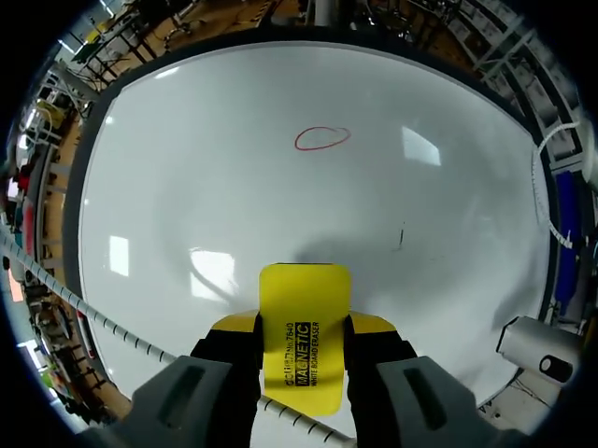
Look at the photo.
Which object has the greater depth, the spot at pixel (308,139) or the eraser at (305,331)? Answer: Of the spot at pixel (308,139) and the eraser at (305,331), the more remote from the camera is the spot at pixel (308,139).
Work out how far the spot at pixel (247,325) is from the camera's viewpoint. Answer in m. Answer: Seen from the camera, the spot at pixel (247,325) lies at a depth of 0.078 metres.
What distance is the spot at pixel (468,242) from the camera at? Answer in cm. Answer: Seen from the camera, the spot at pixel (468,242) lies at a depth of 15.3 centimetres.
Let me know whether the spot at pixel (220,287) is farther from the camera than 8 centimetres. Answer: Yep.
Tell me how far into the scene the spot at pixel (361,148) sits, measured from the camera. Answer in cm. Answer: Looking through the camera, the spot at pixel (361,148) is about 15.8 centimetres away.
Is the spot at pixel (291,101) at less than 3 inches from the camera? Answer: Nope.
